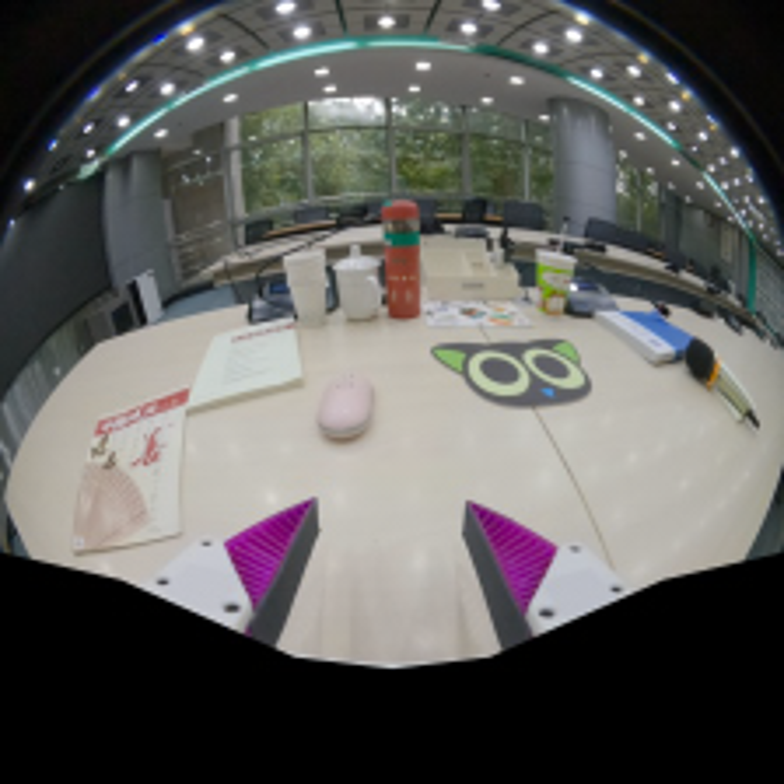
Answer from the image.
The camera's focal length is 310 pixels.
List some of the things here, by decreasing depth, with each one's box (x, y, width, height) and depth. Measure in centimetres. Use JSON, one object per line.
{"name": "colorful sticker sheet", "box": [424, 301, 108, 28], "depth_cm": 59.0}
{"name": "white paper cup", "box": [290, 284, 36, 42], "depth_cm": 53.1}
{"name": "white ceramic mug", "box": [332, 245, 50, 73], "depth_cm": 52.1}
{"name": "white ceramic mug", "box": [284, 252, 42, 74], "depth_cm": 49.5}
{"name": "white paper cup", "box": [284, 248, 42, 39], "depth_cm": 48.9}
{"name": "red thermos bottle", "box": [382, 200, 38, 118], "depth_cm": 46.8}
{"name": "black cat-face mouse pad", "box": [430, 340, 162, 66], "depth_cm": 40.5}
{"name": "pink computer mouse", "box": [318, 371, 56, 67], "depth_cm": 31.6}

